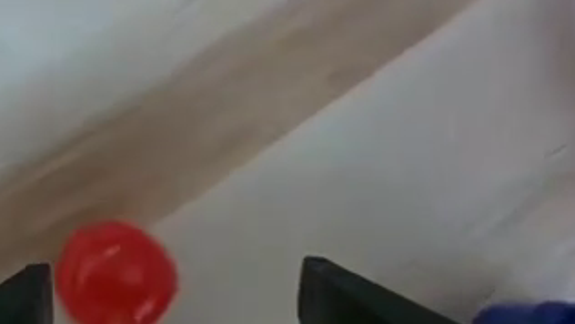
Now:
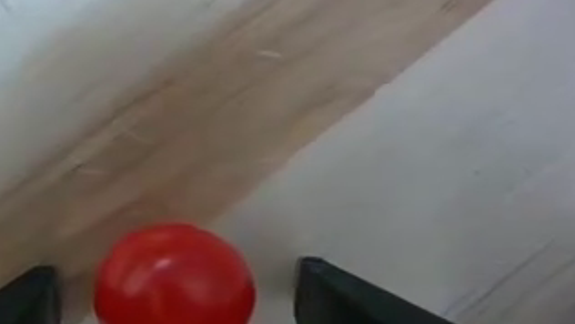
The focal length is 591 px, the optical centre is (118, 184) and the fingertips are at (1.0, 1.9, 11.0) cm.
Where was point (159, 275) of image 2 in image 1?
[104, 262]
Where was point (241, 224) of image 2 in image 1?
[175, 228]
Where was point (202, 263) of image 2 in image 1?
[138, 254]
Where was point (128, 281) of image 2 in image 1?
[80, 266]
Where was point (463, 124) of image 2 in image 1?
[346, 166]
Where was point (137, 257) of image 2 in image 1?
[87, 248]
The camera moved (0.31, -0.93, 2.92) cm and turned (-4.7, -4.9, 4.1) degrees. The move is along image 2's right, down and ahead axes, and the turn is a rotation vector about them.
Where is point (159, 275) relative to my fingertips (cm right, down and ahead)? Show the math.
Match in image 1: (104, 262)
Lens distortion: small
With the camera's turn undone = (104, 262) rotated by (4.7, 4.9, -4.1) degrees = (158, 212)
Parallax in y = 212 − 275 = -63 px
Pixels from centre = 212 − 184 = 28 px
Depth = (focal length × move down − pixels from centre × move ahead) / parallax = (591 × (-0.93) − 28 × 2.92) / (-63) = (-549.63 − 81.76) / (-63) = -631.39 / (-63) = 10.0 cm
Right of the camera = (x − centre x) × depth / focal length = (159 − 118) × 10.0 / 591 = 0.7 cm
Down from the camera = (y − centre y) × depth / focal length = (275 − 184) × 10.0 / 591 = 1.5 cm
From the fingertips = (right, down, depth) − fingertips = (0.7, 1.5, 10.0) − (1.0, 1.9, 11.0) = (-0.3, -0.4, -1.0) cm
Would the fingertips close on that exact spot? yes
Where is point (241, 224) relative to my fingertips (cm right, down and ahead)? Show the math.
Match in image 1: (175, 228)
Lens distortion: small
With the camera's turn undone = (175, 228) rotated by (4.7, 4.9, -4.1) degrees = (228, 174)
Parallax in y = 174 − 224 = -50 px
Pixels from centre = 174 − 184 = -10 px
Depth = (focal length × move down − pixels from centre × move ahead) / parallax = (591 × (-0.93) − (-10) × 2.92) / (-50) = (-549.63 − (-29.2)) / (-50) = -520.43 / (-50) = 10.4 cm
Right of the camera = (x − centre x) × depth / focal length = (241 − 118) × 10.4 / 591 = 2.2 cm
Down from the camera = (y − centre y) × depth / focal length = (224 − 184) × 10.4 / 591 = 0.7 cm
From the fingertips = (right, down, depth) − fingertips = (2.2, 0.7, 10.4) − (1.0, 1.9, 11.0) = (1.2, -1.2, -0.6) cm
Would the fingertips close on that exact spot? maybe
